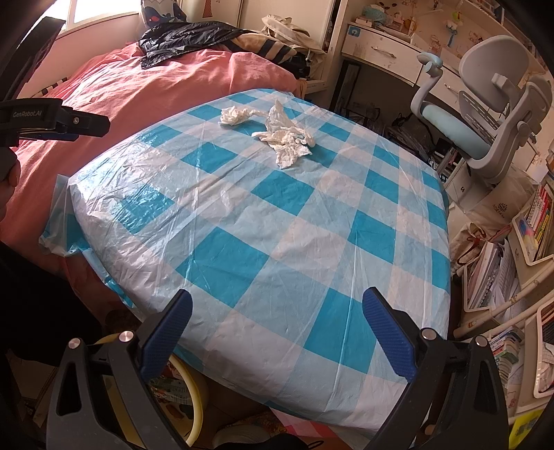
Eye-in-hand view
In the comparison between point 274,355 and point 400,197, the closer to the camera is point 274,355.
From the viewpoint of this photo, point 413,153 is 1.135 m away.
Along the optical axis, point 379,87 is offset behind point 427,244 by 0.942 m.
